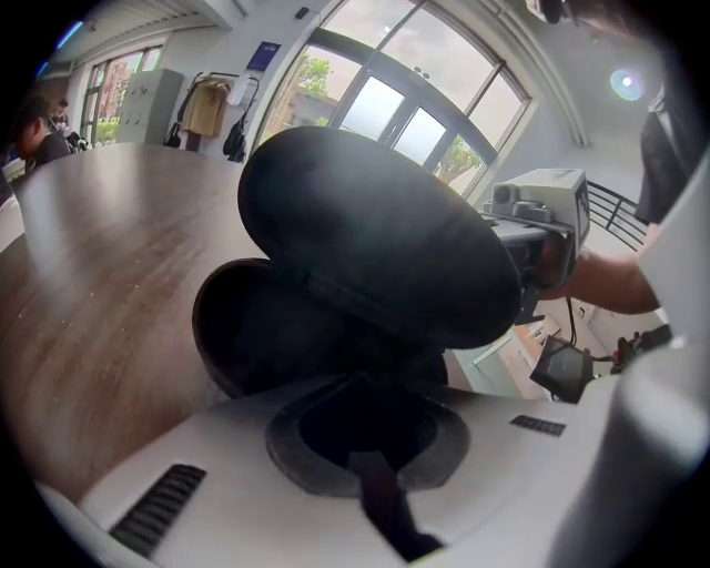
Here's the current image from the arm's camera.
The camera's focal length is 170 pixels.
From the camera, how far is point (472, 368)? No need to be exact. Answer: 1.6 m.
Need depth of point (437, 158) from the camera. No need to be exact. Answer: 2.2 m.
Between point (493, 366) and point (479, 153), which is further from where the shot was taken? Answer: Point (479, 153).
Estimate the distance that separates point (493, 366) and point (212, 246). No need to be exact. Answer: 2.7 m.
Which one is closer up, point (388, 130) or point (212, 246)? Answer: Point (212, 246).
Point (237, 151) — depth? No need to be exact. Answer: 1.4 m.
Point (388, 130) is how far from point (479, 153)? No need to be exact. Answer: 1.7 m.
Could you work out the distance between point (437, 158) and point (237, 151)? No need to be exact. Answer: 2.9 m.
